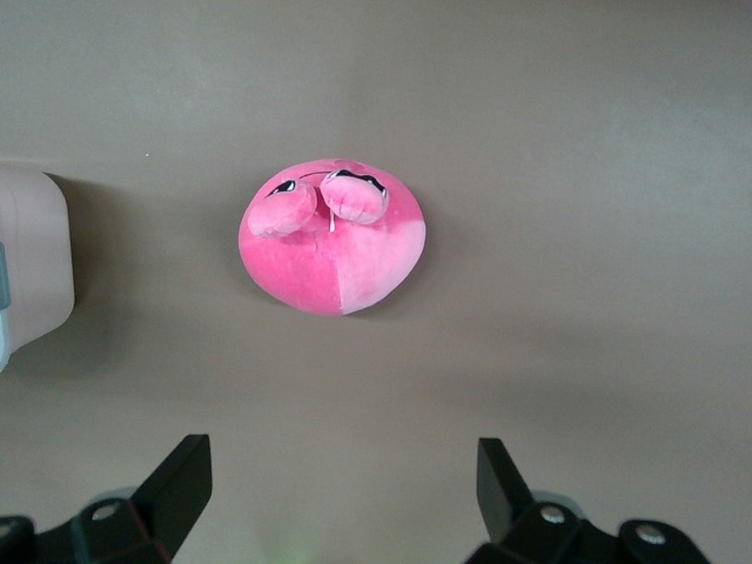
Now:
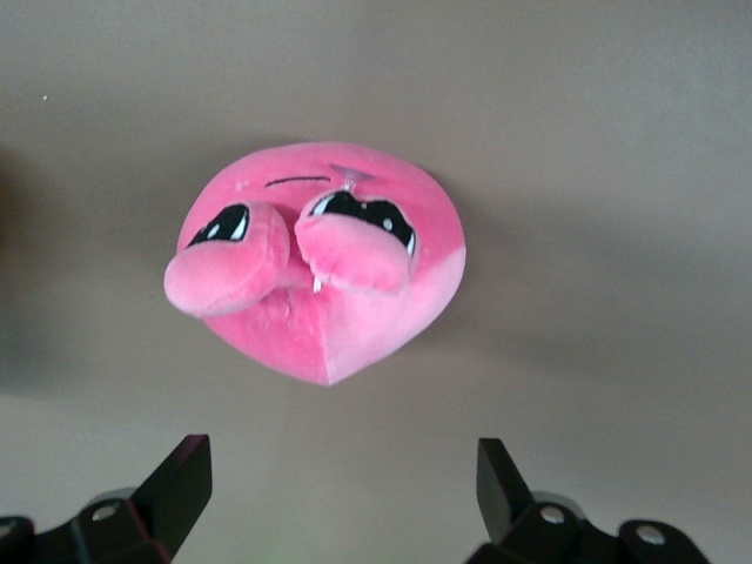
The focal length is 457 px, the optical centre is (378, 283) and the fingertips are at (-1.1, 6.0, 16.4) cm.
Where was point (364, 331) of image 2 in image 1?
[362, 262]
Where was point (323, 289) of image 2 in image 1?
[336, 229]
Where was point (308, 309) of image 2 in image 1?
[327, 243]
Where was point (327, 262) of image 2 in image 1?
[338, 197]
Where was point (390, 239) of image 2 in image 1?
[372, 186]
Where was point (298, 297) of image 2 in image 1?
[321, 237]
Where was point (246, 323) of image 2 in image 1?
[287, 264]
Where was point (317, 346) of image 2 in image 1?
[333, 267]
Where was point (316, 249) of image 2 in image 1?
[332, 192]
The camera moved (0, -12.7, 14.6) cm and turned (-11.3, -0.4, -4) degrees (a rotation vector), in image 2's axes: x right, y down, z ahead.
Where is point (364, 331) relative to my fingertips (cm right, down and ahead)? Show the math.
Same point in image 1: (362, 262)
Lens distortion: small
With the camera's turn undone = (362, 262) rotated by (11.3, 0.4, 4) degrees = (370, 169)
Parallax in y = 169 - 331 = -162 px
Pixels from centre = 169 - 283 = -114 px
Depth = (focal length × move down - pixels from centre × move ahead) / parallax = (457 × (-12.7) - (-114) × 14.6) / (-162) = (-5803.9 - (-1664.4)) / (-162) = -4139.5 / (-162) = 25.6 cm
Right of the camera = (x - centre x) × depth / focal length = (364 - 378) × 25.6 / 457 = -0.8 cm
Down from the camera = (y - centre y) × depth / focal length = (331 - 283) × 25.6 / 457 = 2.7 cm
Offset = (right, down, depth) - fingertips = (-0.8, 2.7, 25.6) - (-1.1, 6.0, 16.4) = (0.3, -3.3, 9.2) cm
Is that point where the fingertips would close? no
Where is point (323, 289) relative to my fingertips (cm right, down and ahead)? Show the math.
Same point in image 1: (336, 229)
Lens distortion: small
With the camera's turn undone = (336, 229) rotated by (11.3, 0.4, 4) degrees = (345, 131)
Parallax in y = 131 - 289 = -158 px
Pixels from centre = 131 - 283 = -152 px
Depth = (focal length × move down - pixels from centre × move ahead) / parallax = (457 × (-12.7) - (-152) × 14.6) / (-158) = (-5803.9 - (-2219.2)) / (-158) = -3584.7 / (-158) = 22.7 cm
Right of the camera = (x - centre x) × depth / focal length = (323 - 378) × 22.7 / 457 = -2.7 cm
Down from the camera = (y - centre y) × depth / focal length = (289 - 283) × 22.7 / 457 = 0.3 cm
Offset = (right, down, depth) - fingertips = (-2.7, 0.3, 22.7) - (-1.1, 6.0, 16.4) = (-1.6, -5.7, 6.3) cm
Is that point where the fingertips would close? no
